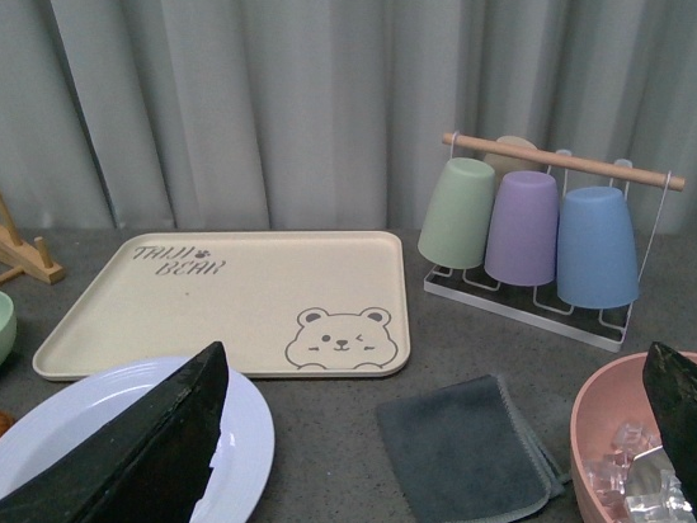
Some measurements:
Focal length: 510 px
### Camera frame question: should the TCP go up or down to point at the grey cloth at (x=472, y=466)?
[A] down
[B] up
[A] down

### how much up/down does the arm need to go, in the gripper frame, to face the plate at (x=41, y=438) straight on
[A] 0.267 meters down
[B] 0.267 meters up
[A] 0.267 meters down

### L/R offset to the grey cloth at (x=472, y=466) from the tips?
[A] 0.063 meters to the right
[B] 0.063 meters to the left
[A] 0.063 meters to the right

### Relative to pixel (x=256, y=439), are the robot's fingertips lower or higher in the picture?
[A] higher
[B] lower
[A] higher

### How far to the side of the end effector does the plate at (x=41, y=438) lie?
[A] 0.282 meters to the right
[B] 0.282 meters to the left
[B] 0.282 meters to the left

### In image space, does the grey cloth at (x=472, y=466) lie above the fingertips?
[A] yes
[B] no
[B] no

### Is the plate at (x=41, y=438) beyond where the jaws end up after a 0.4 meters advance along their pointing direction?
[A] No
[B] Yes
[A] No

